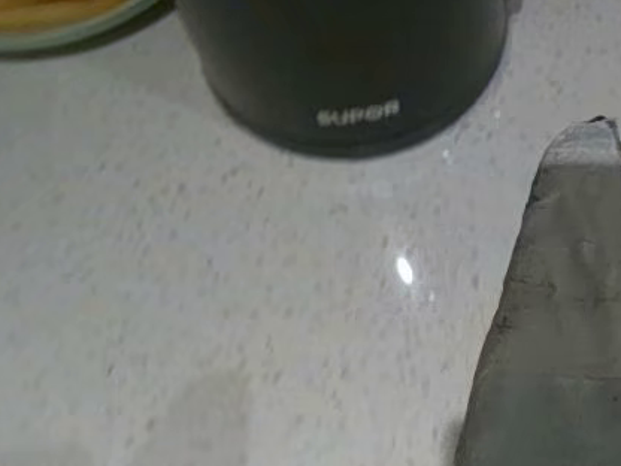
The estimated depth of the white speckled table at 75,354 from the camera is 42.2 cm.
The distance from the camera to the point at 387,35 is 36.0 cm.
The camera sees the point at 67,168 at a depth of 45.7 cm.
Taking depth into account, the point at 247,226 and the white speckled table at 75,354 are 8.4 cm apart.
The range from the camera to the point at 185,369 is 41.0 cm.
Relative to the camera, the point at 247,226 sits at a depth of 42.9 cm.
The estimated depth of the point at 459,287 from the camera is 39.8 cm.
